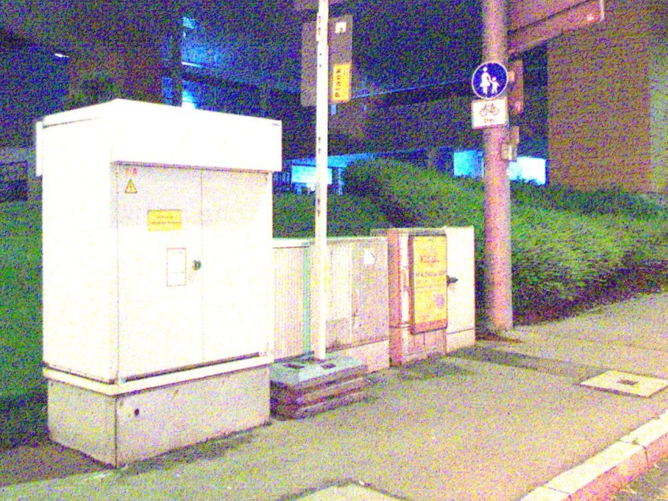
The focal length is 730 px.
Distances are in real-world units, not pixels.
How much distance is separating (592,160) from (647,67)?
10.8ft

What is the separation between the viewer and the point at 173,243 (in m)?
4.06

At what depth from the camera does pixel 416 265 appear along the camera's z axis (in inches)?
271

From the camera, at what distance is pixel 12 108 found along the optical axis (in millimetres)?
48688

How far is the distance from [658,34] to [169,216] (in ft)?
84.5

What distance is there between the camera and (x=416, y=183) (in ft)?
45.1

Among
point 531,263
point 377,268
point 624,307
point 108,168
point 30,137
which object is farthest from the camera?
point 30,137

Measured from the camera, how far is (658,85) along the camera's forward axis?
85.8 feet

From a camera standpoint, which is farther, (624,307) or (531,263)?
(624,307)

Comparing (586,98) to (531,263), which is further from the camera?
(586,98)

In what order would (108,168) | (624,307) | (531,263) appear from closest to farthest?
(108,168) < (531,263) < (624,307)

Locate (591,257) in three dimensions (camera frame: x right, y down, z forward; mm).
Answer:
(3529, 67, 11207)

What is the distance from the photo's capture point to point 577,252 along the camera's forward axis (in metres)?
10.3

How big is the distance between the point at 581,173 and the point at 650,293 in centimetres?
1510

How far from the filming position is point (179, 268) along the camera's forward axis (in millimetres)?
4117

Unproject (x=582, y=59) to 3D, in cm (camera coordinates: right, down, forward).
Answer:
(844, -643, 2716)

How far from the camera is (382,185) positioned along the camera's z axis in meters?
16.2

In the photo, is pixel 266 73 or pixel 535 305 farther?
pixel 266 73

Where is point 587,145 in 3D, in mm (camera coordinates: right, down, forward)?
(8553, -3555, 27198)

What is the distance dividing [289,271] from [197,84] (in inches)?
2391

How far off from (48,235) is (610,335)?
6.54 m

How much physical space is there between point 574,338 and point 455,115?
127ft

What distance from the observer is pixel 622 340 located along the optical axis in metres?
8.30
